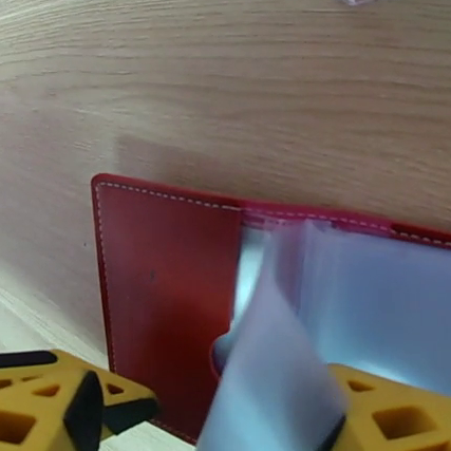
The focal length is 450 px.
Question: Compute the distance from the fingertips to the red cover at (167, 241).
[A] 2.5 in
[B] 1.7 in
Answer: A

